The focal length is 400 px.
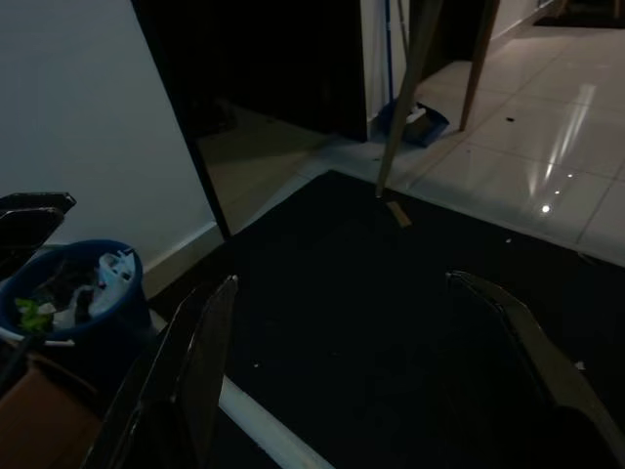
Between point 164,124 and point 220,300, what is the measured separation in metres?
1.037

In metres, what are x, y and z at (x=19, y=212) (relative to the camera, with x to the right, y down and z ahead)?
(-0.149, -0.008, 0.201)

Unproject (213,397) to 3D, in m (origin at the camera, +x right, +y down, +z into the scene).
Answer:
(-0.021, 0.035, 0.082)

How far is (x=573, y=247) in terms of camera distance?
3.586 ft

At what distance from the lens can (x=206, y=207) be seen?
4.032 feet

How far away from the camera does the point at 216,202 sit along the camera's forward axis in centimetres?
124.5

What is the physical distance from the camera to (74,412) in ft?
2.577

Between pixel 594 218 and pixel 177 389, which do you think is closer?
pixel 177 389

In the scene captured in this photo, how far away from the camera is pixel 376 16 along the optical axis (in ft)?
4.860

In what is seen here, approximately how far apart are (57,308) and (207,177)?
0.520 metres

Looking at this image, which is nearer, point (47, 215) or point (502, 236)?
point (47, 215)

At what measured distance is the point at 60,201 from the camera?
20.8cm

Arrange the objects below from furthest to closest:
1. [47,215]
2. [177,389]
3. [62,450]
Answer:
[62,450]
[47,215]
[177,389]

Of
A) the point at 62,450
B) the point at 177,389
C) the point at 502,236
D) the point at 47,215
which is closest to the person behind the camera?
the point at 177,389

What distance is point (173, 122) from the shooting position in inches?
41.33

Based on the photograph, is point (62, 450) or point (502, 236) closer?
point (62, 450)

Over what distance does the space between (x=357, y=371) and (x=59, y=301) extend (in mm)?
686

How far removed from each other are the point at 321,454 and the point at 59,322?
2.012ft

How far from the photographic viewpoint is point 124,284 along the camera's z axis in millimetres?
890

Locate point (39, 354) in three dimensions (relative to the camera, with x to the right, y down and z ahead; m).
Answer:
(-0.524, 0.241, 0.760)

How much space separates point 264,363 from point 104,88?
73.5 centimetres

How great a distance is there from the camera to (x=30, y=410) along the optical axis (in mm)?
701
